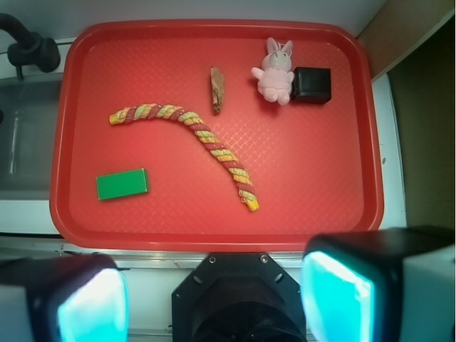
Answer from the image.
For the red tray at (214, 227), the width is 39.5 cm.
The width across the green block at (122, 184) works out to 2.8 cm.
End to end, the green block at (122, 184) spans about 6.2 cm.
